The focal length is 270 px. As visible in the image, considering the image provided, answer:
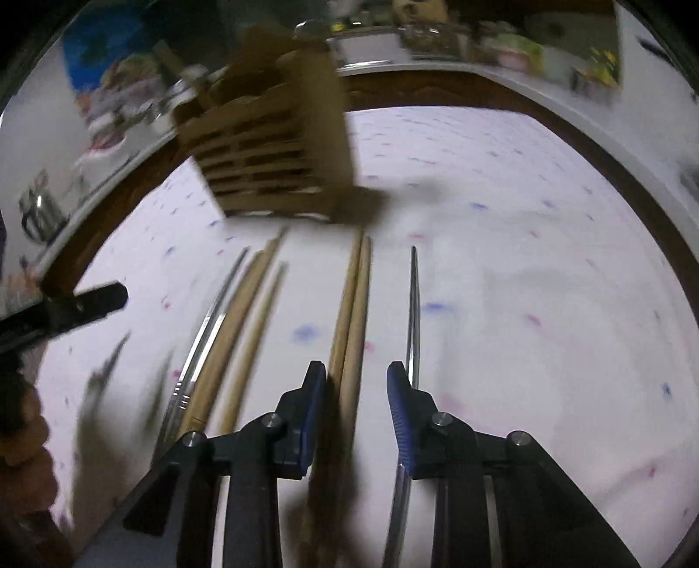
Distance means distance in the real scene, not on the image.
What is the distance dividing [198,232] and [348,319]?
21.2cm

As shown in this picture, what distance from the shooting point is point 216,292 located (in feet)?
0.61

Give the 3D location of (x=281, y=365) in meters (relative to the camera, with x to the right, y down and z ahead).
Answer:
(-0.040, 0.036, 0.139)

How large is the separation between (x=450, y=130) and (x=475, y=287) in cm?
28.7

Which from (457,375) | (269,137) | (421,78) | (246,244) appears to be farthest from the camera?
(421,78)

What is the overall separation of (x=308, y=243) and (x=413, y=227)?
7.8 cm

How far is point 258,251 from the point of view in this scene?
204 millimetres

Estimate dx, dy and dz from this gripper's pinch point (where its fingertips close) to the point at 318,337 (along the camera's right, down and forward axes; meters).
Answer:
(-0.021, -0.016, 0.017)

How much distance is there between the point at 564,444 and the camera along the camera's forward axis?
8.4cm

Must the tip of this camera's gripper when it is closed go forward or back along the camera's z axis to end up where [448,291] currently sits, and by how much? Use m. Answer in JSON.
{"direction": "forward", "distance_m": 0.019}

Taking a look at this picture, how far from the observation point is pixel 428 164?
0.24 meters

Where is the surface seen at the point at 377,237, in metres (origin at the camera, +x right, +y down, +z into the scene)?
(0.015, -0.044, 0.187)

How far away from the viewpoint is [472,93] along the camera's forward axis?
2.709 ft

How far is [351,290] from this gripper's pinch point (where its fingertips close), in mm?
53

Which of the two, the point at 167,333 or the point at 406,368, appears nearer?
the point at 406,368

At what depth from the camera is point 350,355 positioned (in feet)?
0.44

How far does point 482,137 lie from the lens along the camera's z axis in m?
0.28

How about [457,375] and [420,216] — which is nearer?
[457,375]

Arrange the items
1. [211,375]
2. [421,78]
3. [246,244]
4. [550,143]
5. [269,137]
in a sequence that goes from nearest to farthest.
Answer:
[211,375] < [269,137] < [246,244] < [550,143] < [421,78]

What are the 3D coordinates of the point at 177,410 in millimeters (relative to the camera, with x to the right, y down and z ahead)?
(-110, 68, 129)

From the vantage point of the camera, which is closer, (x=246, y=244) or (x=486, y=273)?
(x=486, y=273)

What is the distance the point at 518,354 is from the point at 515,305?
0.03 metres

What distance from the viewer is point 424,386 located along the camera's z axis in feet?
0.39

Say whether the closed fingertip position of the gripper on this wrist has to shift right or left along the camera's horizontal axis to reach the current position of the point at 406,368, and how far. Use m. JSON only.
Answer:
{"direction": "right", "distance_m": 0.024}

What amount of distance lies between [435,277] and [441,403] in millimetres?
75

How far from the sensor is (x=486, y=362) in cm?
11.9

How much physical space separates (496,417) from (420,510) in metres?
0.05
